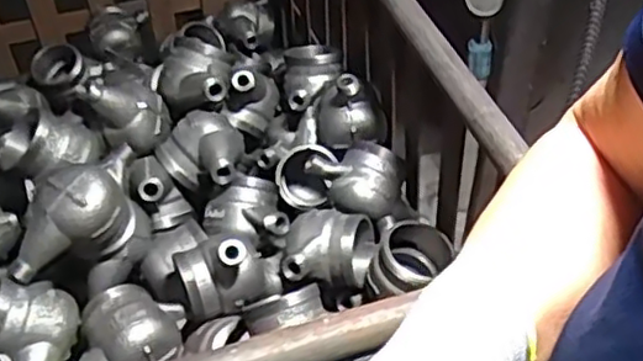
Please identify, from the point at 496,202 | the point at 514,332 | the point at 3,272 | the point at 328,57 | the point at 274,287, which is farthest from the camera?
the point at 328,57

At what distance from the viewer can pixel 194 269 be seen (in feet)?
2.869

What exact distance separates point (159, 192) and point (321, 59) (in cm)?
29.7

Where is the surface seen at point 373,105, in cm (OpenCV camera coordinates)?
(6.8, -9.8, 101.9)

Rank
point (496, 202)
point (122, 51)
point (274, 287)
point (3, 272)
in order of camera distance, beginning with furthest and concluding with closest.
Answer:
point (122, 51), point (274, 287), point (3, 272), point (496, 202)

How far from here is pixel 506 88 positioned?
979 mm

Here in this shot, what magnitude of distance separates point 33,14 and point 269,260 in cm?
73.3

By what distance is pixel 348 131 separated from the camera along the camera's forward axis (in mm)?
1006

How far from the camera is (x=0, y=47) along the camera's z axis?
4.655 ft

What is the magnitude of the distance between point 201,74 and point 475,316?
0.784m

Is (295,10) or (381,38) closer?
(381,38)

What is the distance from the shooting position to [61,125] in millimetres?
951

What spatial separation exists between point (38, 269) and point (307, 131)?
0.387 meters

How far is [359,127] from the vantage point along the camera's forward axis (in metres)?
1.009

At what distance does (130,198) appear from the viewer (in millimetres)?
926

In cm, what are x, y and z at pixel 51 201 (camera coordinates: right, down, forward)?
(-27.7, 2.1, 83.8)

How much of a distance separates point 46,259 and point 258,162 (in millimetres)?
325

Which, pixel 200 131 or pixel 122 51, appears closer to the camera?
pixel 200 131

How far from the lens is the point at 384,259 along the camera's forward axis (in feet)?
2.883

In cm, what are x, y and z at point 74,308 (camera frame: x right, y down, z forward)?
(-25.3, 13.1, 84.3)

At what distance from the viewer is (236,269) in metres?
0.836

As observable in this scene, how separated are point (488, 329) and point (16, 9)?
1.285 metres
